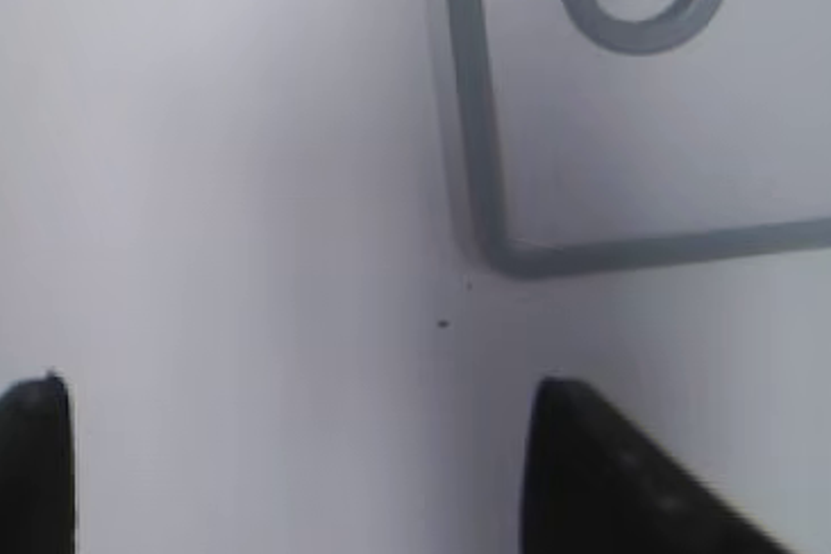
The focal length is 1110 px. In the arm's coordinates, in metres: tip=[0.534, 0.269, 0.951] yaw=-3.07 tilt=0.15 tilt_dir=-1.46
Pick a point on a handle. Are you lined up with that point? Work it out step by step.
Handle: at (689, 14)
Spot straight below the gripper: (292, 154)
Offset right in the image ≈ 0.096 m
Offset up in the image ≈ 0.038 m
Image right, in the arm's axes = (cos(yaw), sin(yaw)) = (cos(-3.07), sin(-3.07)) = (-0.997, -0.072)
Image up, in the arm's axes = (-sin(yaw), cos(yaw)) = (0.072, -0.997)
Move = offset right · image right + offset up · image up = 0.096 · (-0.997, -0.072) + 0.038 · (0.072, -0.997) = (-0.093, -0.045) m
Target = tip + move = (0.534, 0.269) + (-0.093, -0.045) = (0.441, 0.224) m
Distance to move = √((-0.093)² + (-0.045)²) = 0.103 m
Lined up (within 0.02 m)? 0.103 ≥ 0.02, so no
